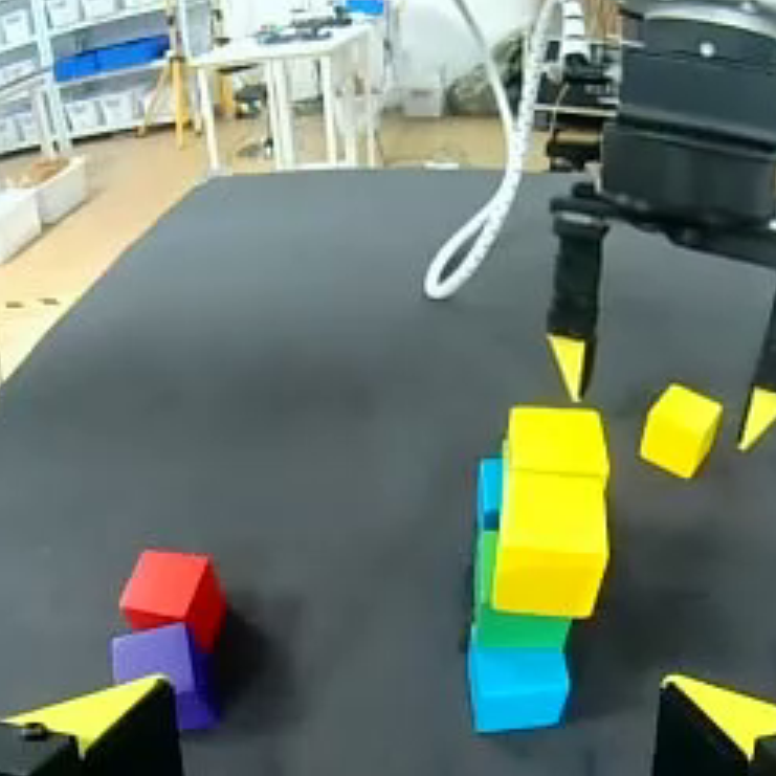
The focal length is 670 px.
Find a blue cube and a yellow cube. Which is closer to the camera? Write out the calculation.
Blue cube: at (516, 683), depth: about 20.9 cm
Yellow cube: at (683, 422), depth: about 31.0 cm
Depths: 20.9 < 31.0
Closer to the camera: blue cube
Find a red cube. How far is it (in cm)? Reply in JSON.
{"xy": [174, 589], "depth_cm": 23.6}
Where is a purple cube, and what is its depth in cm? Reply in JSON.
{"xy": [158, 651], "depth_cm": 21.4}
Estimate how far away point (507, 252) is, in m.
0.508
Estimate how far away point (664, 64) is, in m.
0.218
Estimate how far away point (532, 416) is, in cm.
21.8
